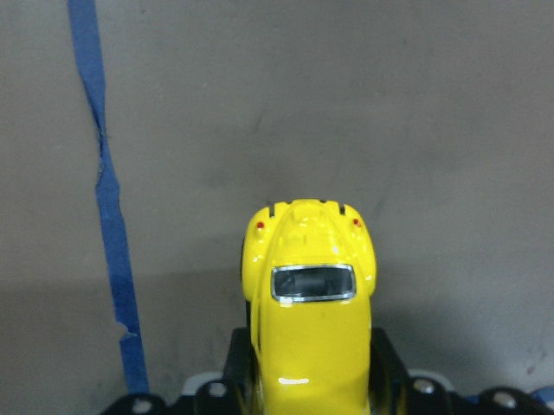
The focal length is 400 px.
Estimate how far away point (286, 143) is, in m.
0.169
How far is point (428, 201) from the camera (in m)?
0.180
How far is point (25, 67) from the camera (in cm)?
15.4
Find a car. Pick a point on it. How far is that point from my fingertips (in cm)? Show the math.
Where the fingertips would meet: pixel (309, 355), depth: about 16.0 cm
Car: pixel (310, 293), depth: about 13.0 cm
Forward = object depth - fingertip depth = 13.0 - 16.0 = -3.0 cm
Right of the fingertips: about -0.2 cm
Down from the fingertips: about -3.1 cm
Total distance = sqrt(forward^2 + right^2 + down^2) = sqrt((-3.0)^2 + (-0.2)^2 + (-3.1)^2) = 4.3 cm
